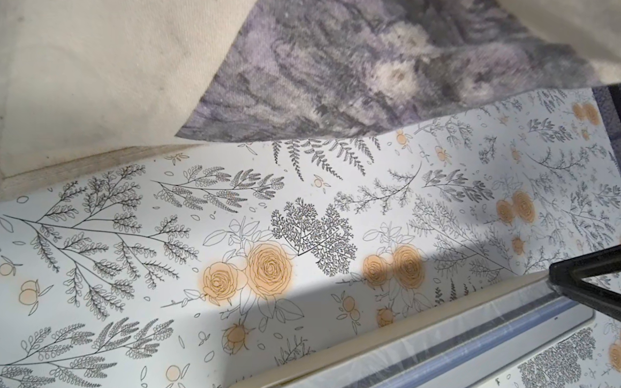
Q1. which of the spot at pixel 404,161 and the spot at pixel 156,128 does the camera see from farther away
Options: the spot at pixel 156,128 | the spot at pixel 404,161
A1. the spot at pixel 404,161

Q2. The spot at pixel 460,120 is how far from the camera?
Options: 86.7 cm | 47.8 cm | 157.5 cm
A2. 47.8 cm

Q3. distance from the spot at pixel 463,127 to the spot at pixel 164,130?
Options: 11.1 cm | 6.0 cm | 38.8 cm | 20.8 cm
A3. 38.8 cm

